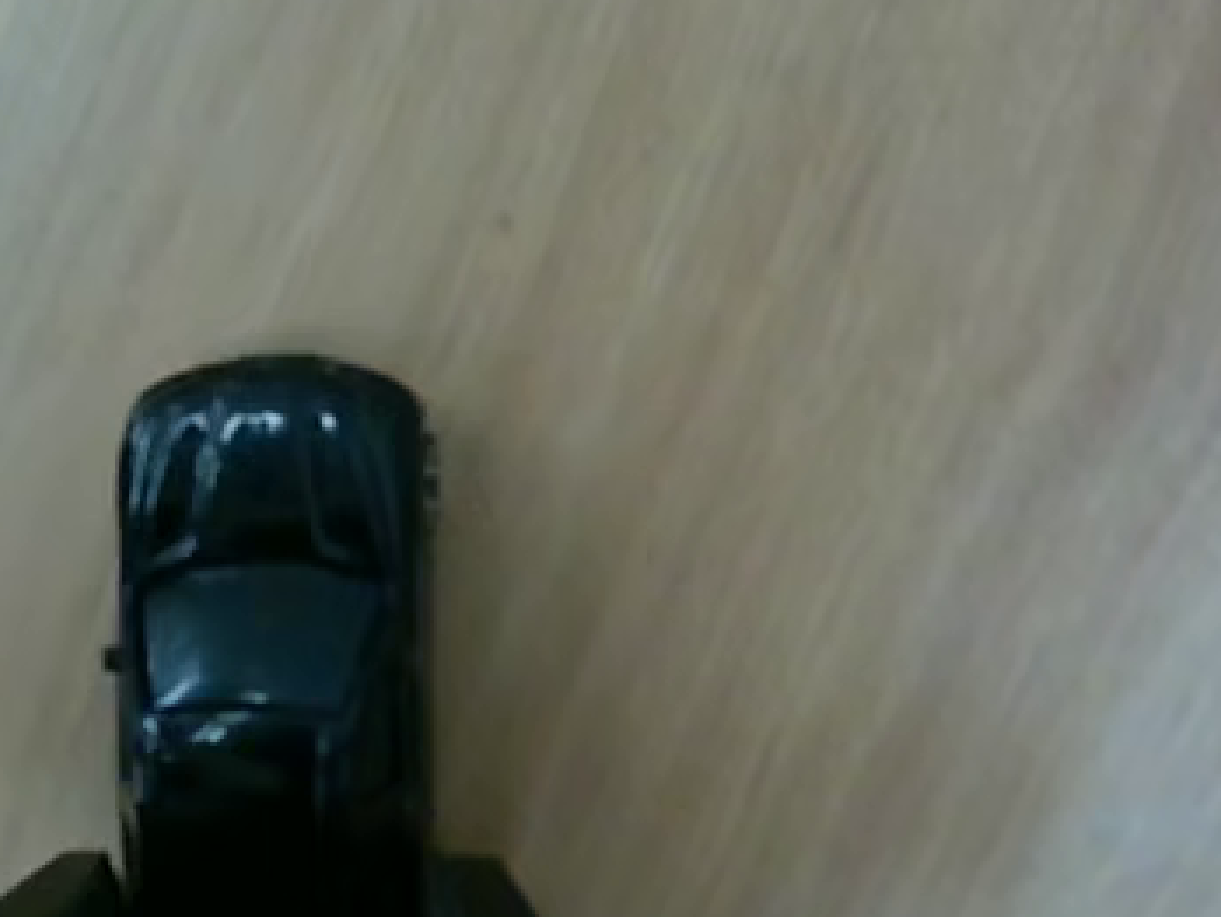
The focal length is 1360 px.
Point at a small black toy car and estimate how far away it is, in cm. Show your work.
Pixel: (267, 705)
Endpoints: (119, 745), (427, 748)
Apparent size = sqrt((427 - 119)^2 + (748 - 745)^2) = 308 px
Actual size: about 2.6 cm
Depth = focal length * actual size / apparent size = 1360 * 2.6 / 308 = 11.5 cm
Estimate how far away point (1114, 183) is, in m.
0.120
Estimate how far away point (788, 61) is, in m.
0.123
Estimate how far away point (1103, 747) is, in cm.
12.6
